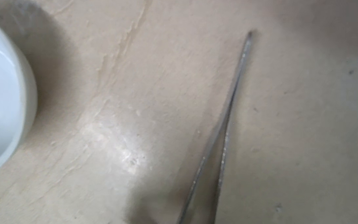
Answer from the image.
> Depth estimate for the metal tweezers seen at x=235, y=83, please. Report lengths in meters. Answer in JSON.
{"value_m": 0.097}
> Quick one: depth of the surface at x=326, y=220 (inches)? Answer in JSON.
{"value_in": 3.9}
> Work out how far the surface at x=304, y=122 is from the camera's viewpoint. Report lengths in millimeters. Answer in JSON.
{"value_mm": 96}
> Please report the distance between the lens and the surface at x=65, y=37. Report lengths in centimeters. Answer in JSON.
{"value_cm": 10.3}
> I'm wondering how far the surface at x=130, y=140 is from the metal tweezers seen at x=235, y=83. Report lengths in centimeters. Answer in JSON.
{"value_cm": 5.4}
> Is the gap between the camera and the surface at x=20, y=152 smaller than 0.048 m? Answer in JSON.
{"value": false}
